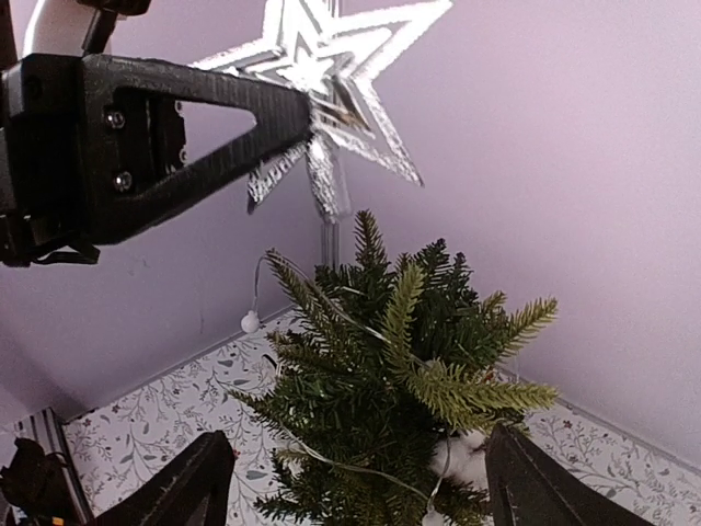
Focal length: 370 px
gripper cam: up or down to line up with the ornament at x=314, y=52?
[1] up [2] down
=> 1
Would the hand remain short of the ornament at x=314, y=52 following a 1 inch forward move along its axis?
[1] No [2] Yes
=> 2
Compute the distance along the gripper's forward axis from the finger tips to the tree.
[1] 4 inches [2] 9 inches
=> 1
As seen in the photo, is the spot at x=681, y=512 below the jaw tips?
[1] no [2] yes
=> 2
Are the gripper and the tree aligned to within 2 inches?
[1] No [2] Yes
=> 1
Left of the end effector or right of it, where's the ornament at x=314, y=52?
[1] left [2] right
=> 1
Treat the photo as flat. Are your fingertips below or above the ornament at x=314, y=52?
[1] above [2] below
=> 2
